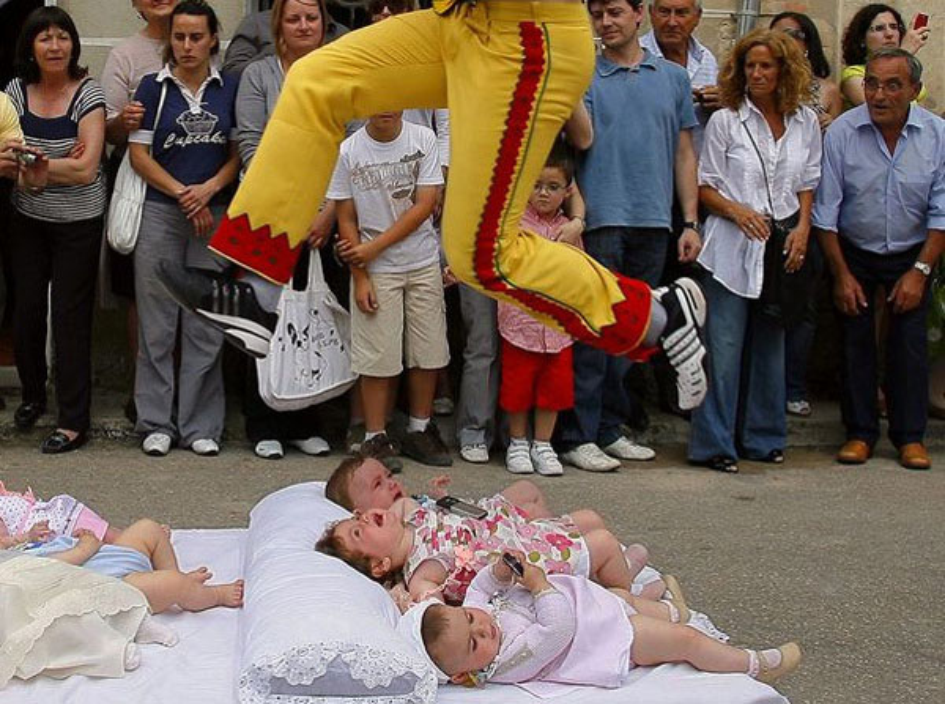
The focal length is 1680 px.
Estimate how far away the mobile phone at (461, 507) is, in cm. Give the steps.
Edge pixels: (436, 499), (487, 515)
Real size across the line of sight ≈ 15.4 cm
Size in the image = sqrt((487 - 436)^2 + (515 - 499)^2) = 53 px
Distance = focal length * real size / size in the image = 1680 * 15.4 / 53 = 488.2 cm
